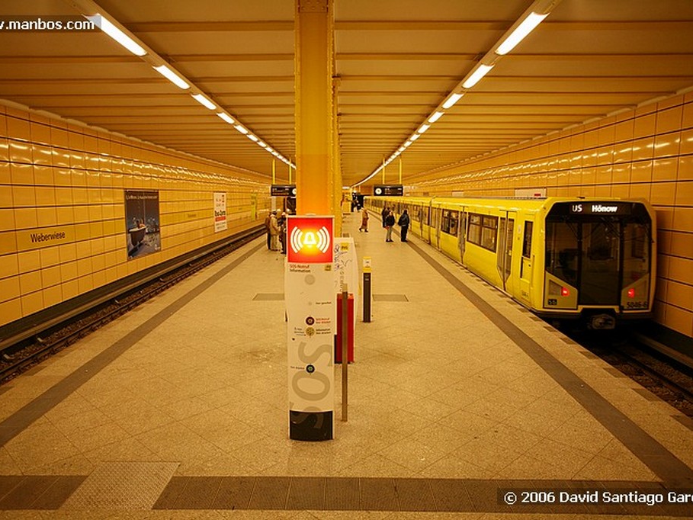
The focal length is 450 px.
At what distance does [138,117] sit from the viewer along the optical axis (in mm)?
9654

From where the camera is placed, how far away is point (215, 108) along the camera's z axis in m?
8.80

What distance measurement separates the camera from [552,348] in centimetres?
683

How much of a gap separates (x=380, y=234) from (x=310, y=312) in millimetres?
21593

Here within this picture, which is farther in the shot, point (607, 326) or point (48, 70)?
point (607, 326)

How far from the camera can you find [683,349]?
729cm

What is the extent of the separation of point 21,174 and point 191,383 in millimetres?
5482

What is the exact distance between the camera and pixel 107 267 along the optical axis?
1119 centimetres

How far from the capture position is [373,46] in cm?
578

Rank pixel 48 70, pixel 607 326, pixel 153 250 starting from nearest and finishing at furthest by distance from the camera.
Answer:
1. pixel 48 70
2. pixel 607 326
3. pixel 153 250

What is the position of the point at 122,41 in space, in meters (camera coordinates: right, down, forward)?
(-2.51, -2.45, 5.02)

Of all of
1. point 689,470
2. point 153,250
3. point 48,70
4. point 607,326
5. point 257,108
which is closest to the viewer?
point 689,470

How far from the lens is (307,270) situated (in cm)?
414

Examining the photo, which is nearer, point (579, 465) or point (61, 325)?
point (579, 465)

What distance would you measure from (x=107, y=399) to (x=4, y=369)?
2.52m

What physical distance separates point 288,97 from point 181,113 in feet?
8.87

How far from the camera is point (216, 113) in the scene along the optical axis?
31.1 feet

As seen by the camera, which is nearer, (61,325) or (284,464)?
(284,464)

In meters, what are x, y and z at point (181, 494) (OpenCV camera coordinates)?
(-1.27, 1.81, 3.46)

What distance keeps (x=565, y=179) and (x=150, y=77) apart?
992 centimetres

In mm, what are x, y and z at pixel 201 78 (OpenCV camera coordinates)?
(-2253, -2812, 6976)

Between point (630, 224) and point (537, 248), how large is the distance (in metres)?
1.51

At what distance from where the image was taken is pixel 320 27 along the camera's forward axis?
449 cm
